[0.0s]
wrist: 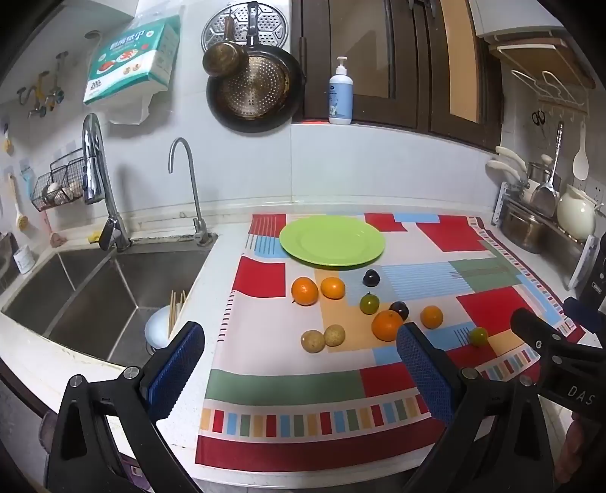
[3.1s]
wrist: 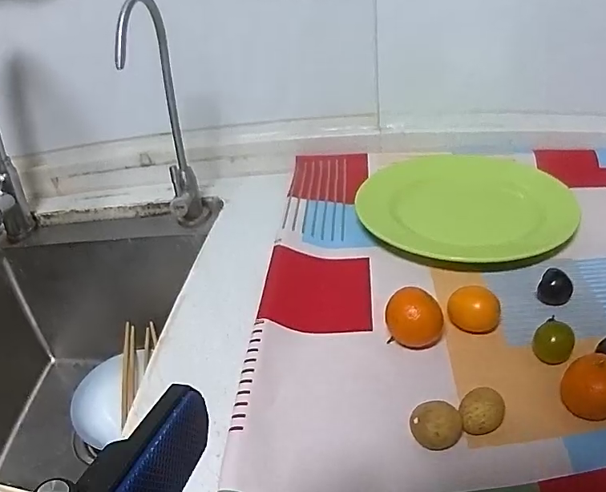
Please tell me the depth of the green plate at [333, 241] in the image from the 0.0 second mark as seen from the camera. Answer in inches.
Approx. 19.0 inches.

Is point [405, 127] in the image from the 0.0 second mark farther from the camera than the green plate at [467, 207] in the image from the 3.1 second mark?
Yes.

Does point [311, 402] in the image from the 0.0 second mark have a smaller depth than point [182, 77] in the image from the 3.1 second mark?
Yes.

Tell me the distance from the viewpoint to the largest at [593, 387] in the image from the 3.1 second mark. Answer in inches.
Approx. 9.0 inches.

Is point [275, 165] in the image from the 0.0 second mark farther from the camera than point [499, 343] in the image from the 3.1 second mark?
Yes.

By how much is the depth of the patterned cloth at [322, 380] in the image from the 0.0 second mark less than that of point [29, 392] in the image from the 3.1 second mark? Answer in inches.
14.4 inches.

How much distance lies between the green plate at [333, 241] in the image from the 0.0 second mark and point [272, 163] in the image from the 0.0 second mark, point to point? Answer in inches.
Approx. 9.6 inches.

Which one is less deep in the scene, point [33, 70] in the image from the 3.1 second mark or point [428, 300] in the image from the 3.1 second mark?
Point [428, 300] in the image from the 3.1 second mark.

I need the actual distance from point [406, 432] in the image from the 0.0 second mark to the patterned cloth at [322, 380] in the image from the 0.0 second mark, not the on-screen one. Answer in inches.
Approx. 4.4 inches.

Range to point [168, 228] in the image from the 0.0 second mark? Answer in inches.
Approx. 22.6 inches.

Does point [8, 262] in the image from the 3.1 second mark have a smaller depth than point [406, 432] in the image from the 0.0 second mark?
No.

